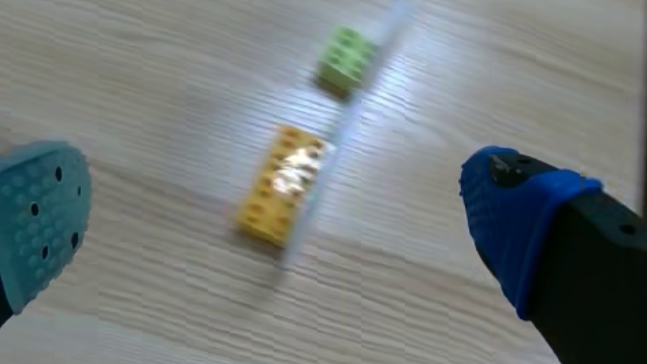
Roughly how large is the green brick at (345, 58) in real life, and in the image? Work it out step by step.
True size ≈ 4.0 cm
Endpoints: (332, 89), (358, 33)
Apparent size = √((358 − 332)² + (89 − 33)²) = 62 px
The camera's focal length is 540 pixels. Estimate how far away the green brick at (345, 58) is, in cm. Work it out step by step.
Distance from the camera = focal length × true size ÷ apparent size = 540 × 4.0 ÷ 62 = 34.8 cm
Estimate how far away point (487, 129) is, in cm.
37.4
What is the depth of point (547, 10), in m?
0.422
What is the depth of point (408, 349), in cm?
31.4
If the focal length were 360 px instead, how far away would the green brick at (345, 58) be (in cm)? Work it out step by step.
Distance from the camera = focal length × true size ÷ apparent size = 360 × 4.0 ÷ 62 = 23.2 cm
